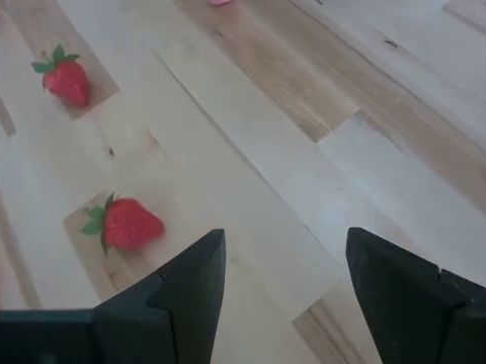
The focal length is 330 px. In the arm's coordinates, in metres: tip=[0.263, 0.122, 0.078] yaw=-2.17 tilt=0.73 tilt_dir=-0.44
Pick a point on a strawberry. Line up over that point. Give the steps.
Strawberry: pixel (126, 224)
Going straight down, the gripper lands at: (296, 271)
Error right in the picture ≈ -0.103 m
Error up in the picture ≈ 0.027 m
Picture right, in the arm's axes = (cos(yaw), sin(yaw)) = (cos(-2.17), sin(-2.17)) = (-0.564, -0.826)
Picture up, in the arm's axes = (-sin(yaw), cos(yaw)) = (0.826, -0.564)
Move = error right × picture right + error up × picture up = -0.103 × (-0.564, -0.826) + 0.027 × (0.826, -0.564) = (0.080, 0.070) m
Goal = tip + move = (0.263, 0.122) + (0.080, 0.070) = (0.343, 0.192) m
Length of the move = √(0.080² + 0.070²) = 0.106 m
Lined up before the move (within 0.02 m)? 0.106 ≥ 0.02, so no
